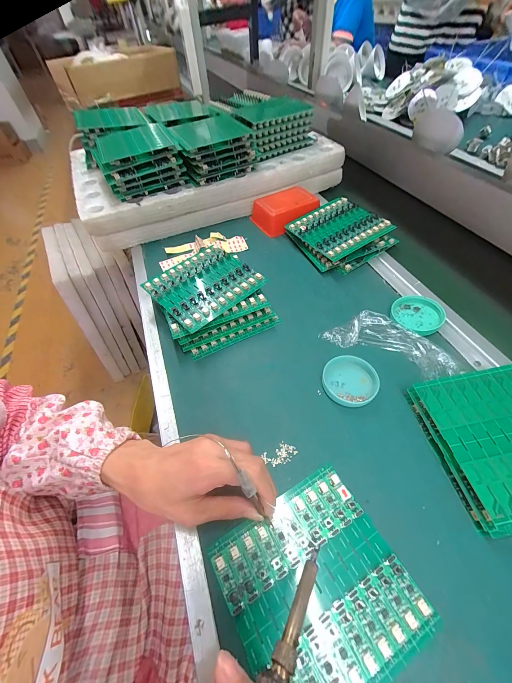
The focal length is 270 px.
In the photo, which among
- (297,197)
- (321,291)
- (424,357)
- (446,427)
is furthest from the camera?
(297,197)

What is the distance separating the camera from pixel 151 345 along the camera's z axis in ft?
1.254

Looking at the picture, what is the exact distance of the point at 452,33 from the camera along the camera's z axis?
1.155 metres

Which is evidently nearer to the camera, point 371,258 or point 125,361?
point 371,258

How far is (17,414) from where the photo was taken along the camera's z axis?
279mm

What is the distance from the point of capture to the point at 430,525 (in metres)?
0.243

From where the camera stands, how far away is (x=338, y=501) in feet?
0.846

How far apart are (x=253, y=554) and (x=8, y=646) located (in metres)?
0.174

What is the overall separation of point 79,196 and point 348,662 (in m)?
0.732

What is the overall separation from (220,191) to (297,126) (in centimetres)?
22.9

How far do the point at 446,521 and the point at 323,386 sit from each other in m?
0.165

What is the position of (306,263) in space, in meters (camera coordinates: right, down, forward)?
(0.089, -0.136, 0.473)

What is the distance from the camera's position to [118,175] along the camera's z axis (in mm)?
471

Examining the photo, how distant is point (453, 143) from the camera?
2.185ft

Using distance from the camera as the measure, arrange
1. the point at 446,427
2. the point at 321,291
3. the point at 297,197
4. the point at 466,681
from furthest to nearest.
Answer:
1. the point at 297,197
2. the point at 321,291
3. the point at 446,427
4. the point at 466,681

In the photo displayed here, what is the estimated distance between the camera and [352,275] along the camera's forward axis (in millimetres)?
458

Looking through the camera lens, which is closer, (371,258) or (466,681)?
(466,681)

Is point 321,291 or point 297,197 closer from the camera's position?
point 321,291

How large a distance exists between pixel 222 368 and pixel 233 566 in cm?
20.4

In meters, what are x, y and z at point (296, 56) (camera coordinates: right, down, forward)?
(0.223, -1.561, 1.476)

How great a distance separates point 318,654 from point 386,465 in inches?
6.20

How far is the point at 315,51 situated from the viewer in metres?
1.224

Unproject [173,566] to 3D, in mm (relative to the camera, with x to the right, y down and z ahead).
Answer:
(-104, 281, 336)
